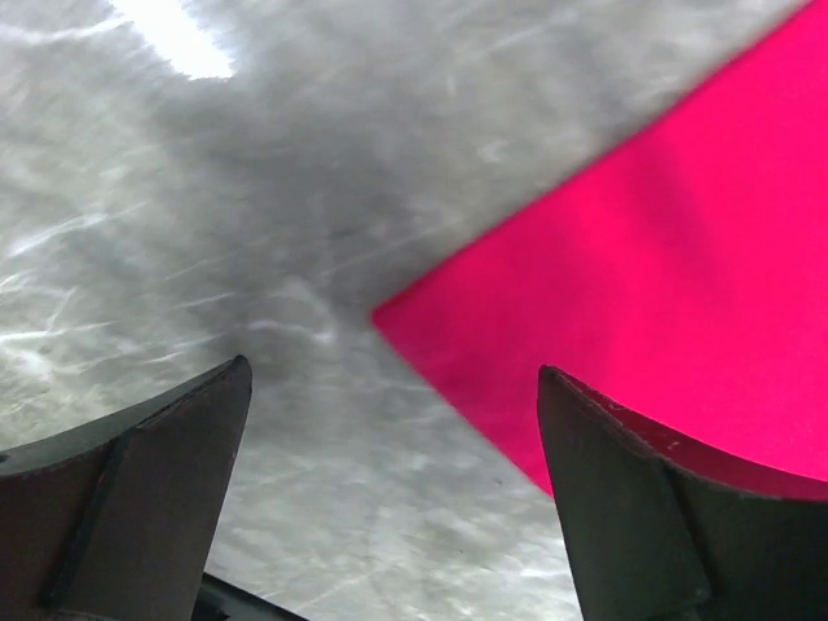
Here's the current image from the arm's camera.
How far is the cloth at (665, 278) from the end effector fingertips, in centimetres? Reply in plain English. Straight-line range from the fingertips to the cloth at (665, 278): 8.8cm.
